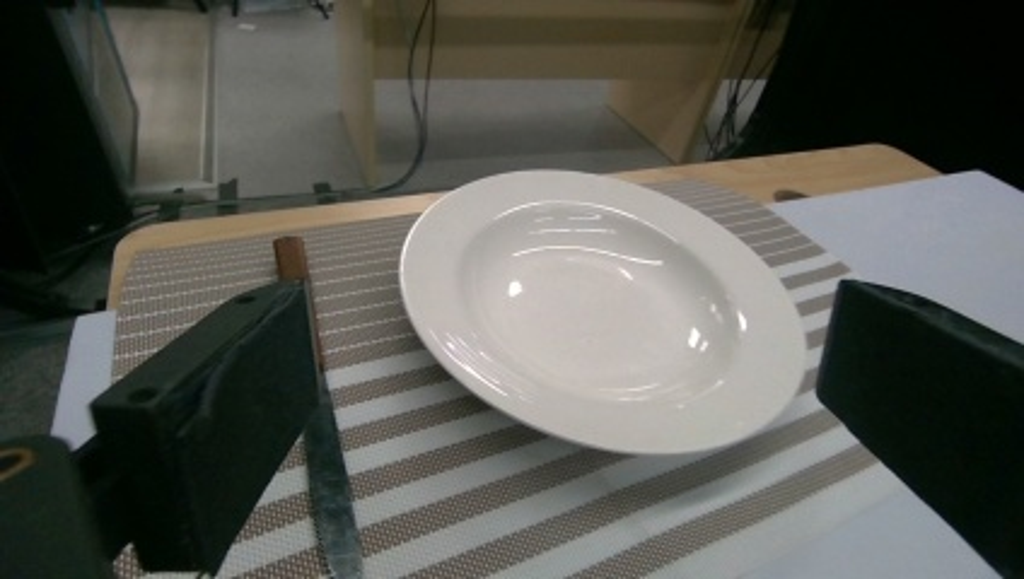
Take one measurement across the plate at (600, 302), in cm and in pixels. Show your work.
Physical size ≈ 20.5 cm
Edge pixels: (405, 239), (799, 386)
Size in pixels = √((799 - 405)² + (386 - 239)²) = 421 px
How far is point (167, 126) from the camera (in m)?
1.639
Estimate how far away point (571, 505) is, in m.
0.219
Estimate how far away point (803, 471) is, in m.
0.248
